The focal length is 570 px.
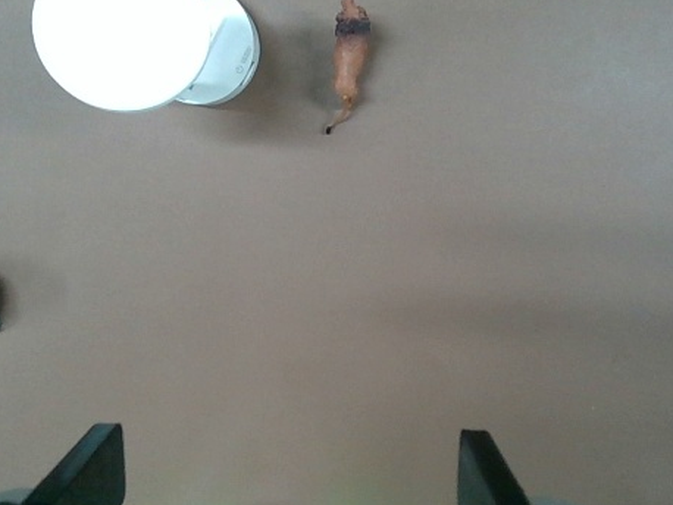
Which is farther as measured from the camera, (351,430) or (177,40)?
(351,430)

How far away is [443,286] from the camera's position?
2.119 ft

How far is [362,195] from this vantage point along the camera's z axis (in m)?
0.625

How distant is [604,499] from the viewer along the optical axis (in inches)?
27.71

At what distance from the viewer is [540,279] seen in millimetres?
643

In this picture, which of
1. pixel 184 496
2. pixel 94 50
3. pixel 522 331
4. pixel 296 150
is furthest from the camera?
pixel 184 496

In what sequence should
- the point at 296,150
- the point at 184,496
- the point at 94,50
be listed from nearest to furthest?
the point at 94,50 → the point at 296,150 → the point at 184,496

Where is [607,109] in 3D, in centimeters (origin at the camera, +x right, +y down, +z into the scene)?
(28.6, -15.1, 60.0)

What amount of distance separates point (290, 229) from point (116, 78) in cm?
28.9

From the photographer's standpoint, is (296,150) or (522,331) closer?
(296,150)

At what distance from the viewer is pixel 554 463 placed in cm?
69.4

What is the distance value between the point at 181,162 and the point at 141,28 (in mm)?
251

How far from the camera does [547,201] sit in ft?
2.043

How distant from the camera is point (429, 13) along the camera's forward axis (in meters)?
0.582

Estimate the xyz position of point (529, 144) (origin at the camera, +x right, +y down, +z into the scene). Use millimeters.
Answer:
(206, -115, 609)

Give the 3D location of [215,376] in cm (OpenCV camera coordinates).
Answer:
(-14.4, 14.7, 67.5)

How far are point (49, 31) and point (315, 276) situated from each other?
0.366m

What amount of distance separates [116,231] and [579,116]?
1.707 ft

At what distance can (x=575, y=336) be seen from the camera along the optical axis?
657mm

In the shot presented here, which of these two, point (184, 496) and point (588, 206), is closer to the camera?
point (588, 206)

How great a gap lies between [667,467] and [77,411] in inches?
28.41

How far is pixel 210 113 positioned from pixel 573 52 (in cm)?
38.5

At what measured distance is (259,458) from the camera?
699mm
